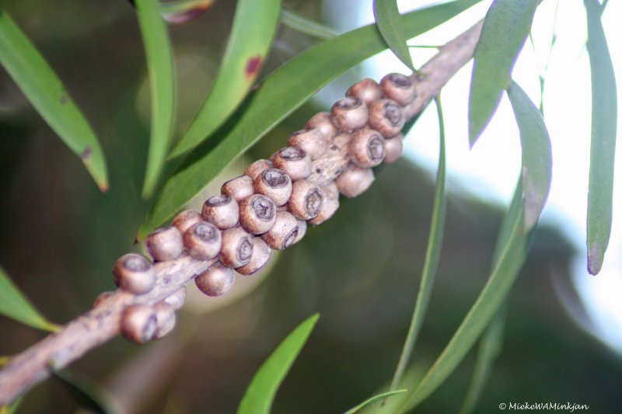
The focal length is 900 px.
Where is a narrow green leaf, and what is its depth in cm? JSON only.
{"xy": [429, 257], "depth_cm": 14.7}
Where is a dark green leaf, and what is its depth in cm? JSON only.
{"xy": [532, 154], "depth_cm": 11.9}
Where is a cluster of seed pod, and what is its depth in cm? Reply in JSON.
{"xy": [274, 200], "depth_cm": 12.7}
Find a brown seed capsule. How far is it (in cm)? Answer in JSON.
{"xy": [134, 273], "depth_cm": 11.1}
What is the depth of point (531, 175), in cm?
11.7
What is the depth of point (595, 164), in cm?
12.9
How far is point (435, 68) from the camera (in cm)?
14.0
